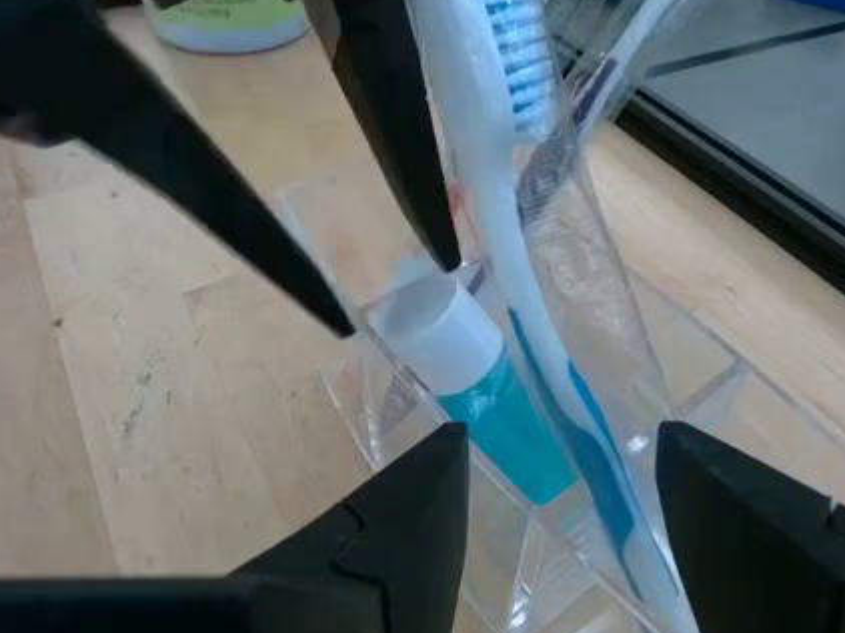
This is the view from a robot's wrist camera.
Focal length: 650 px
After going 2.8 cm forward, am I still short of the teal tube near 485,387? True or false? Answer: true
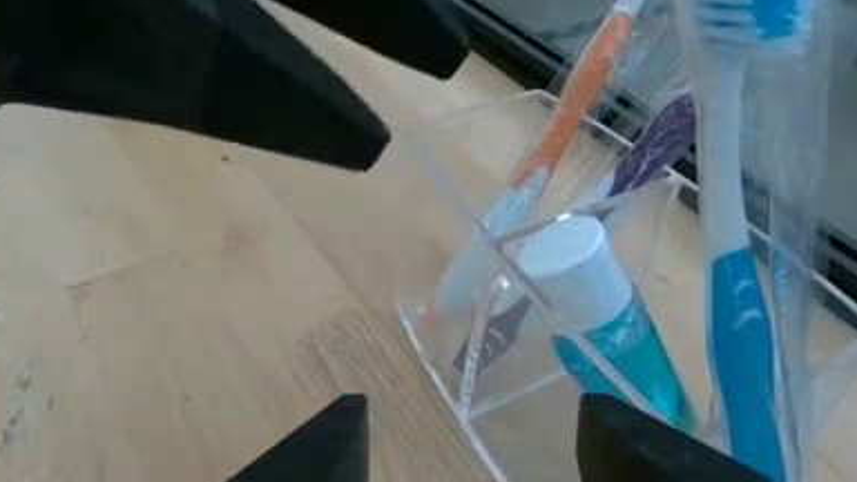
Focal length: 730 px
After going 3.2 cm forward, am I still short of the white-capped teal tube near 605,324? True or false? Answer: true
